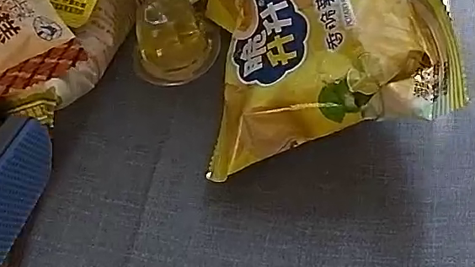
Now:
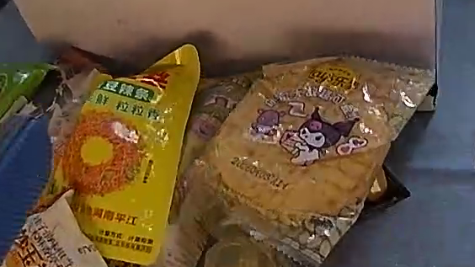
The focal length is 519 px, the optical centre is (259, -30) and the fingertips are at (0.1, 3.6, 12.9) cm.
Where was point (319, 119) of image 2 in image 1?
out of view
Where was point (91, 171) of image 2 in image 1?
out of view
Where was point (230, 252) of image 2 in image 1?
[159, 11]
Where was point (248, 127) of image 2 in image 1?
out of view
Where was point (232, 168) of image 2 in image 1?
out of view
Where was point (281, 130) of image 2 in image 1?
out of view
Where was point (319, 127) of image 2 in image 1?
out of view
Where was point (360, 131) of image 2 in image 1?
out of view
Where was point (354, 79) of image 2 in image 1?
out of view
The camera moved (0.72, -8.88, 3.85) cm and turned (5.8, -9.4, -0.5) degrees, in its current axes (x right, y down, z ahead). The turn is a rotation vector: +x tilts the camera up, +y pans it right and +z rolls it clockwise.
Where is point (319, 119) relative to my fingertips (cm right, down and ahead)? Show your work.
In image 1: out of view, so can't triangulate
Estimated depth: about 21.7 cm
Right of the camera: about 2.6 cm
Down from the camera: about 6.4 cm
From the fingertips = (right, down, depth) - fingertips = (2.6, 6.4, 21.7) - (0.1, 3.6, 12.9) = (2.5, 2.8, 8.8) cm
Would closing now pinch that exact spot? no
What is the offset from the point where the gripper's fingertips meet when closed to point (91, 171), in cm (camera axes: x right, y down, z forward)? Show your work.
In image 1: out of view, so can't triangulate
Estimated depth: about 22.7 cm
Right of the camera: about -8.1 cm
Down from the camera: about 9.6 cm
From the fingertips = (right, down, depth) - fingertips = (-8.1, 9.6, 22.7) - (0.1, 3.6, 12.9) = (-8.2, 6.0, 9.8) cm
Would closing now pinch that exact spot? no
